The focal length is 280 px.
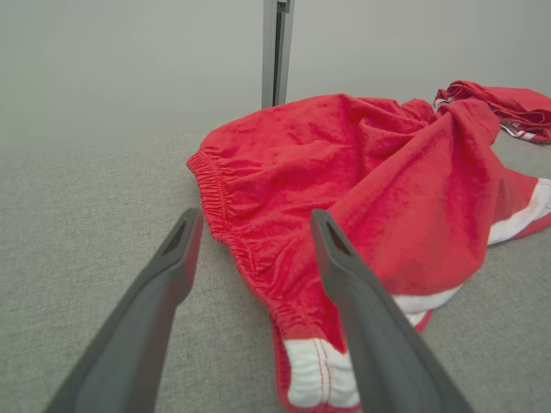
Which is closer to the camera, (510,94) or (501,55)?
(510,94)

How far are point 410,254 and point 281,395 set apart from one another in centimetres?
10.2

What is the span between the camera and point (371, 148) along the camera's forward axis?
9.12 inches

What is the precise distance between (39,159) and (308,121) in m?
0.304

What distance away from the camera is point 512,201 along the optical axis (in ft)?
0.706

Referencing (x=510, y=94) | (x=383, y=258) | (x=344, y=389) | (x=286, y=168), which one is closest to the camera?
(x=344, y=389)

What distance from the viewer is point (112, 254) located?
0.191m

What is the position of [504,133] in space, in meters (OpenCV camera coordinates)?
(0.309, -0.099, 0.380)

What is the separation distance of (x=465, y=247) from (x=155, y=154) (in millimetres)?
295

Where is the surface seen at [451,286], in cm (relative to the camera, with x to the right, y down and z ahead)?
(10.5, 4.8, 17.1)

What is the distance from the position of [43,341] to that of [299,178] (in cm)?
18.9

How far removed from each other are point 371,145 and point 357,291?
0.184 meters

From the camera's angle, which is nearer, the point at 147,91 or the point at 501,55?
the point at 147,91

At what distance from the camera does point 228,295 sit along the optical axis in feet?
0.567

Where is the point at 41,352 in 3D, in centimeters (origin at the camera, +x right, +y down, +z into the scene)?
(-12.4, 7.8, 14.2)

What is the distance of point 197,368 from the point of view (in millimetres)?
142

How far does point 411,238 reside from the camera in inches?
6.75

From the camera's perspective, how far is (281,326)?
0.125 meters

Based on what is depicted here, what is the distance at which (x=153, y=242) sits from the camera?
201 millimetres

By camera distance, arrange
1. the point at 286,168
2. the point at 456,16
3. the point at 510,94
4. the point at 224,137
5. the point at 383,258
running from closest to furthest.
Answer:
the point at 383,258, the point at 286,168, the point at 224,137, the point at 510,94, the point at 456,16

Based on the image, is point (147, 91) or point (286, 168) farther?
point (147, 91)

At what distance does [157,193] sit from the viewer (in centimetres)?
24.5

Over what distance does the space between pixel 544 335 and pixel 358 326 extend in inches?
7.06
